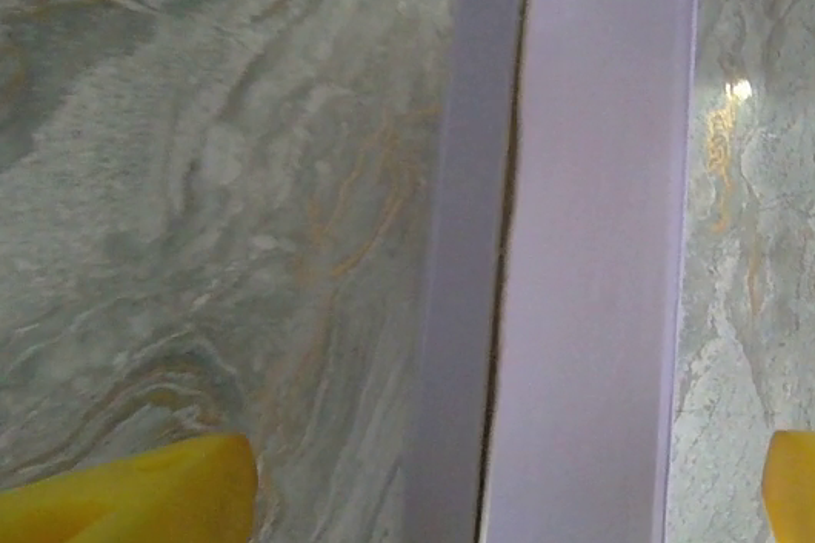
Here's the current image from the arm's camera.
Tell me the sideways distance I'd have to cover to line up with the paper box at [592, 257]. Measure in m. Right by 0.014 metres
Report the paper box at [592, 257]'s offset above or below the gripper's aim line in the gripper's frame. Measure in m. Up by 0.025 metres
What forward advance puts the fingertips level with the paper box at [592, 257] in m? 0.024 metres
